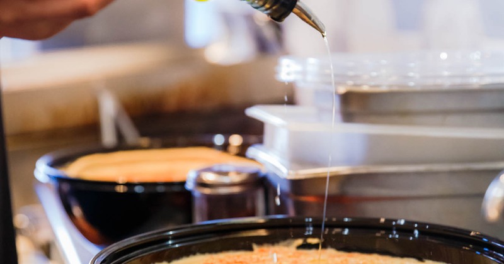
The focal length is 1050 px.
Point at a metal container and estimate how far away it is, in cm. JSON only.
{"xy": [226, 192], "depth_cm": 95.8}
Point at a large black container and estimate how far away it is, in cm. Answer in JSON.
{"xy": [123, 199], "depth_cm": 101.8}
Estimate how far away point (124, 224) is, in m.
1.024
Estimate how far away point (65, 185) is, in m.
1.054
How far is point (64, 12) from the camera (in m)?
0.820
